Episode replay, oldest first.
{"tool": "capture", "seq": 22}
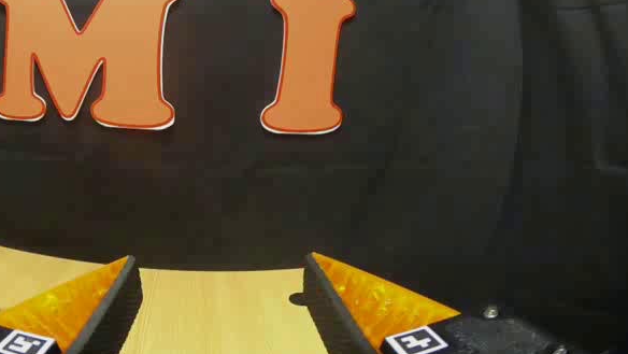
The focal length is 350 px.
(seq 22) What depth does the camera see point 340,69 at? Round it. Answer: 0.62m
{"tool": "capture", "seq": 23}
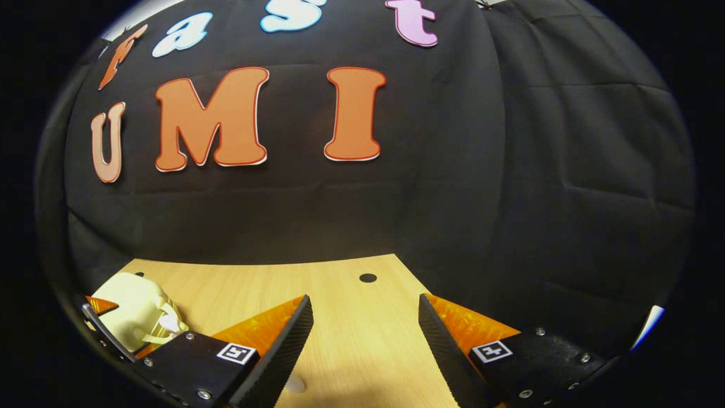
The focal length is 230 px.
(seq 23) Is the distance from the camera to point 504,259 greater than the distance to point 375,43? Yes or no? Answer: Yes
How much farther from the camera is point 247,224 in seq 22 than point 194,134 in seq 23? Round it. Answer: 0.24m
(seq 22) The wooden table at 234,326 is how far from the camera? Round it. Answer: 0.56m
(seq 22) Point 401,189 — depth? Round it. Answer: 0.78m
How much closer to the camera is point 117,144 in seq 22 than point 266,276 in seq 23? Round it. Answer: 0.08m
